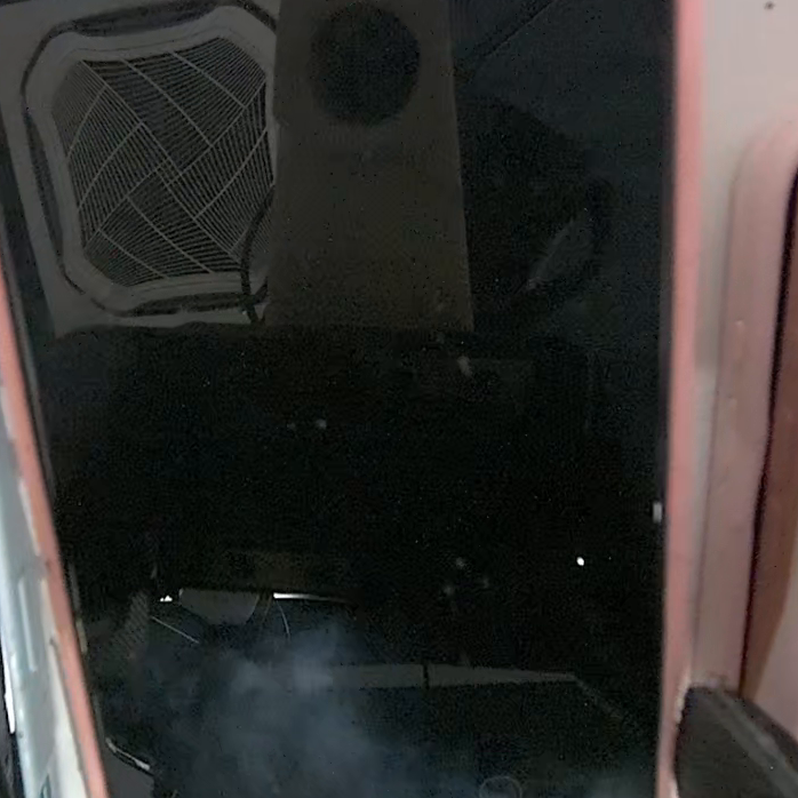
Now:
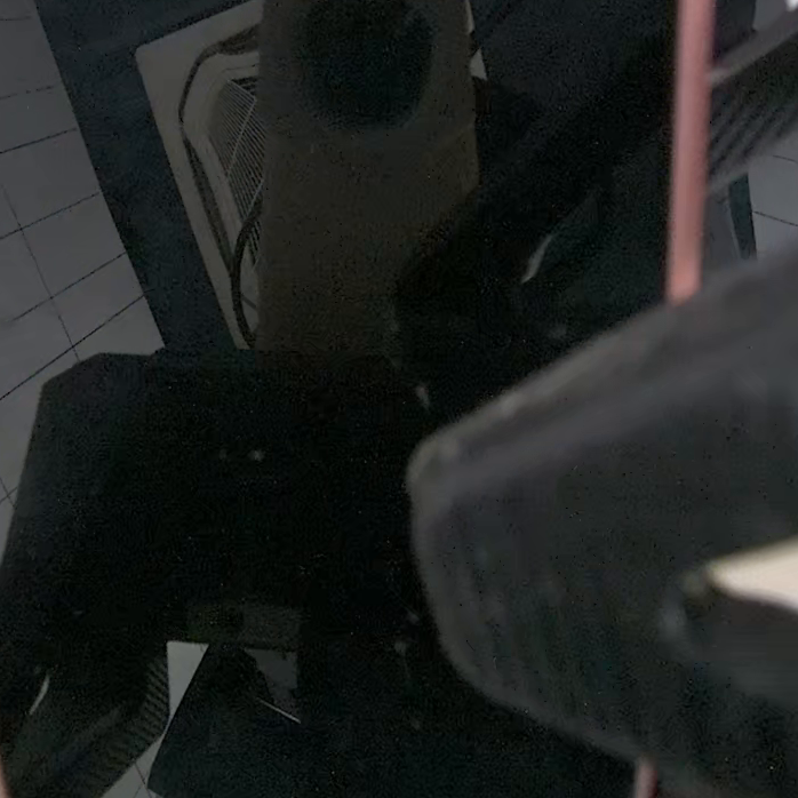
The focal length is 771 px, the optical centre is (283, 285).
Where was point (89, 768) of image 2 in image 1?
moved
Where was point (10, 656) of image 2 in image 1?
moved
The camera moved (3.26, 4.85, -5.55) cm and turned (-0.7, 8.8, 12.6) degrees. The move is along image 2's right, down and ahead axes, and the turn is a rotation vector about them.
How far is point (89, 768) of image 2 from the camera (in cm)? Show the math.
Same point in image 1: it moved, so can't triangulate
Depth by eye ≈ 8.7 cm
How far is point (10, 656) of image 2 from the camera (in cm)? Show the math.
Same point in image 1: it moved, so can't triangulate
Depth by eye ≈ 8.4 cm
